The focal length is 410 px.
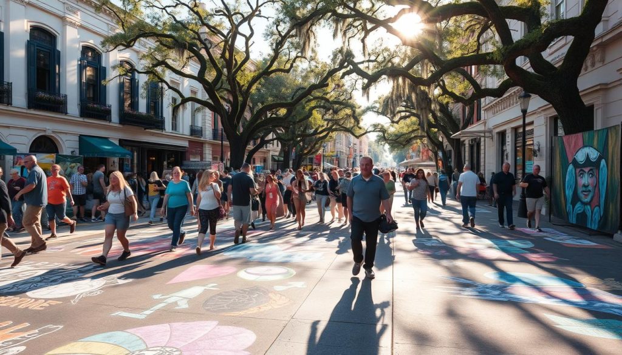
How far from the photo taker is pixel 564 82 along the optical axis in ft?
36.6

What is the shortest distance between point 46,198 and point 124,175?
9669 millimetres

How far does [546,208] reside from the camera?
1385cm

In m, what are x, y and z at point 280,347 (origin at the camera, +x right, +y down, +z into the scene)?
(-0.26, 1.47, 3.55)

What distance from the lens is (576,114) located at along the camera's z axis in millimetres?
11172

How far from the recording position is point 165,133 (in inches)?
1133

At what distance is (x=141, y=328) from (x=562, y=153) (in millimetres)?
11691

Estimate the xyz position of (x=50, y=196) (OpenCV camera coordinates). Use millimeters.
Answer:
(-6043, 436, 9523)

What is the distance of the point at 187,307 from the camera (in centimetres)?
461

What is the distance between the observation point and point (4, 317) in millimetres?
4328

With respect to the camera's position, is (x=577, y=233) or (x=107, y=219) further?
(x=577, y=233)

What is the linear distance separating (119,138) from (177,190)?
61.9ft

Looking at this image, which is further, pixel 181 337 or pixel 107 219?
pixel 107 219

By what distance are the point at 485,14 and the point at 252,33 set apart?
35.6ft

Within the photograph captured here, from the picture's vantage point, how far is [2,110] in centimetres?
1717

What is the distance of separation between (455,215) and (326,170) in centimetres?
5109

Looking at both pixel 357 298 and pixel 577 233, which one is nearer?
pixel 357 298

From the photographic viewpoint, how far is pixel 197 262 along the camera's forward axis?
23.0 feet

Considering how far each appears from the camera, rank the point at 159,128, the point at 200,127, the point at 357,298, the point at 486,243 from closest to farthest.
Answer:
the point at 357,298 < the point at 486,243 < the point at 159,128 < the point at 200,127

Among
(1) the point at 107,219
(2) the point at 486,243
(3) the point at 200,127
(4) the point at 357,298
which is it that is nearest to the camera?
(4) the point at 357,298

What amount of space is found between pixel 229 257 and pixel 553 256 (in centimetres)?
588

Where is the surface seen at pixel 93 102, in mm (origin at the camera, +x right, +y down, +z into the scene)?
(-11702, -4026, 22156)

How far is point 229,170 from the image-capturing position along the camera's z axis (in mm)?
21766
